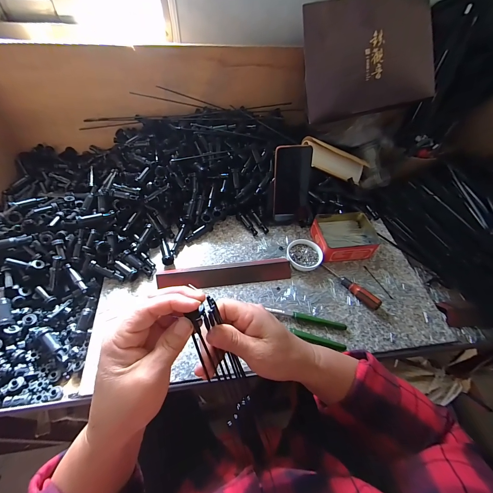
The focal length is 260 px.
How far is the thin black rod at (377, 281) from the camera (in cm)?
52.7
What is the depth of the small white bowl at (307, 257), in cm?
53.9
